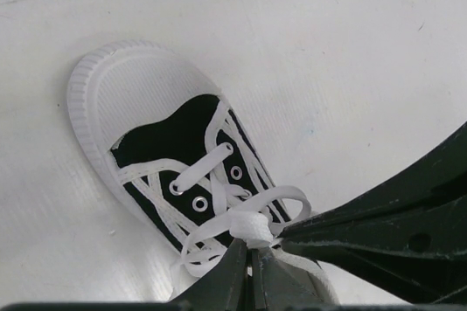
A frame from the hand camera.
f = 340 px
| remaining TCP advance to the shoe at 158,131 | 7.3 cm. |
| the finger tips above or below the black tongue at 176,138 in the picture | Below. |
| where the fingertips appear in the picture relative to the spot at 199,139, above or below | Below. |
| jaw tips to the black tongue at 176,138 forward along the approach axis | 7.2 cm. |
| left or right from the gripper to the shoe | Left. |
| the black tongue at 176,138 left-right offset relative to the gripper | 4.3 cm to the left. |
